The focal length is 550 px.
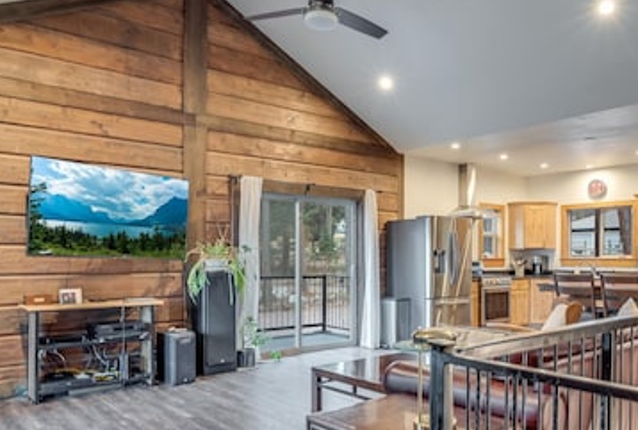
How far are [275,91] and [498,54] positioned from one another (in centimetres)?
285

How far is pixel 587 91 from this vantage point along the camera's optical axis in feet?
18.5

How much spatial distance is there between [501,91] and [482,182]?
3.46 metres

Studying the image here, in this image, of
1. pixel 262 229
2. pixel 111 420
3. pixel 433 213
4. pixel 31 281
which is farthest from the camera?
pixel 433 213

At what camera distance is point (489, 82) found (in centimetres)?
616

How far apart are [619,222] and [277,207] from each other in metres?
5.79

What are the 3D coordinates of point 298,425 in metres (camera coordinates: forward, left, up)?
(4.13, 0.15, -1.62)

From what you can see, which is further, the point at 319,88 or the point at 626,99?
the point at 319,88

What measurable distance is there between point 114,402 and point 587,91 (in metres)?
5.50

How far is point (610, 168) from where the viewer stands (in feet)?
29.7

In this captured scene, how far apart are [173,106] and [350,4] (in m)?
2.22

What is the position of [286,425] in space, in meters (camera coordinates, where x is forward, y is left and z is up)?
(4.15, 0.25, -1.62)

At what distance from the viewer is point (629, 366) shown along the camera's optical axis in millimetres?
2786

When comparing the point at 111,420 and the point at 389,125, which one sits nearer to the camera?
the point at 111,420

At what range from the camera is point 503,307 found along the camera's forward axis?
8.67 m

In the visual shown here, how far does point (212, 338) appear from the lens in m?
6.01

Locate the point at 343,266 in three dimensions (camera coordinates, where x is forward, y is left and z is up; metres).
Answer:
(8.05, -0.37, -0.77)

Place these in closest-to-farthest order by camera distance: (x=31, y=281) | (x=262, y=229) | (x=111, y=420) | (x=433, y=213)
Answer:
(x=111, y=420) < (x=31, y=281) < (x=262, y=229) < (x=433, y=213)

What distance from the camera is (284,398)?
16.2ft

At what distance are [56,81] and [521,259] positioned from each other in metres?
7.87

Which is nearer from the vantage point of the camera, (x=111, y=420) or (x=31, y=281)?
(x=111, y=420)

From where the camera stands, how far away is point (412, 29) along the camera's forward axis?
5.99 metres

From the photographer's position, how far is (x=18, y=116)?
5540mm
